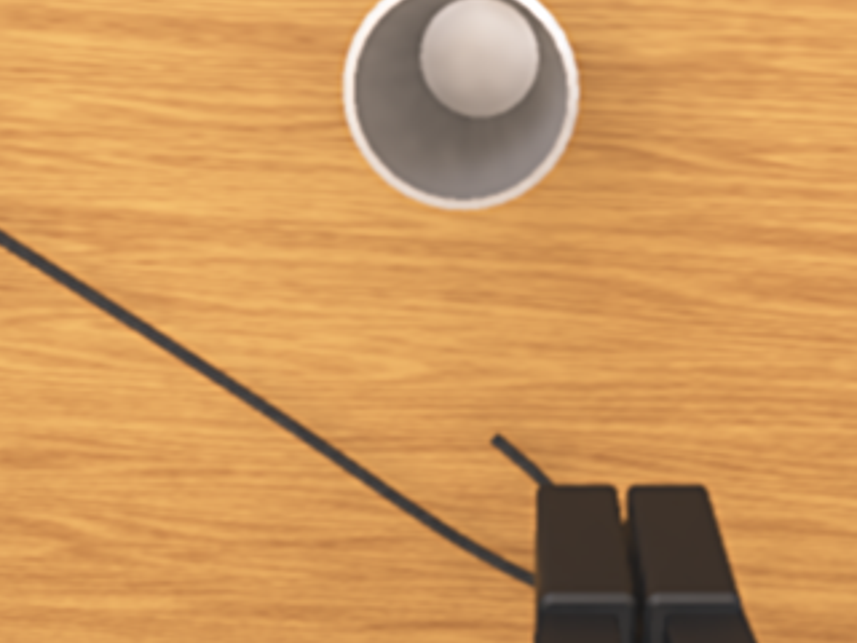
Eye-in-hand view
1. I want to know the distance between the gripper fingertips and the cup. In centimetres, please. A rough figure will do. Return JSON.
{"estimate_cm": 40}
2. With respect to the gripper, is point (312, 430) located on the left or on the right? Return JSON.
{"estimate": "left"}
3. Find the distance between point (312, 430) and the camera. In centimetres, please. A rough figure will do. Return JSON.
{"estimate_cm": 55}
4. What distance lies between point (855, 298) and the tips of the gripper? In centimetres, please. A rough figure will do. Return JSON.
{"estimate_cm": 43}
